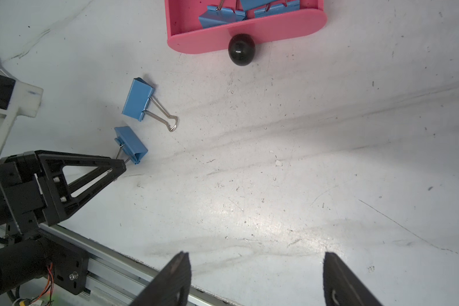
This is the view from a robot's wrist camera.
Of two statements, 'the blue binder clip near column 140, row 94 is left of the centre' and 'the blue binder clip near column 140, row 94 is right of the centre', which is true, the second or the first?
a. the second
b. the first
b
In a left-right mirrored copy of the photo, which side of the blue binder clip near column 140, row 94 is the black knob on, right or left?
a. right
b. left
b
